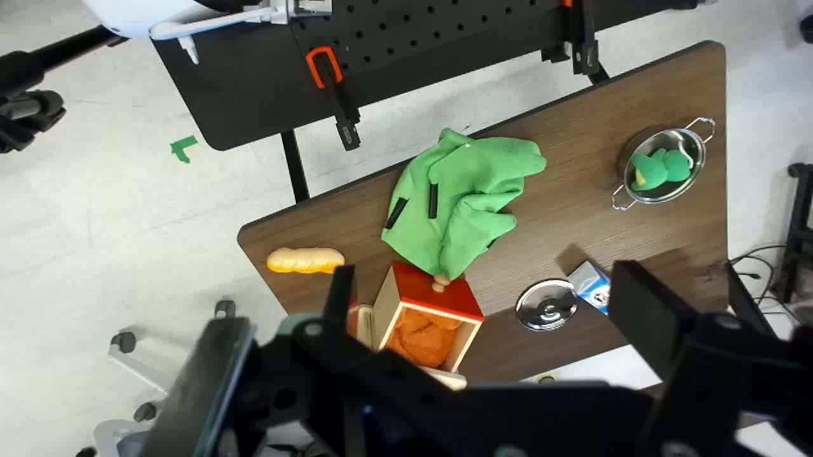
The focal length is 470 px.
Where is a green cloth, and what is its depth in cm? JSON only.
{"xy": [478, 169], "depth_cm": 55.0}
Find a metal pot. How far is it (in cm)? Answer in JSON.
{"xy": [673, 138], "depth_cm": 57.1}
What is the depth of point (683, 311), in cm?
12.0
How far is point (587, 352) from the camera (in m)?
0.776
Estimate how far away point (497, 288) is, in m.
0.689
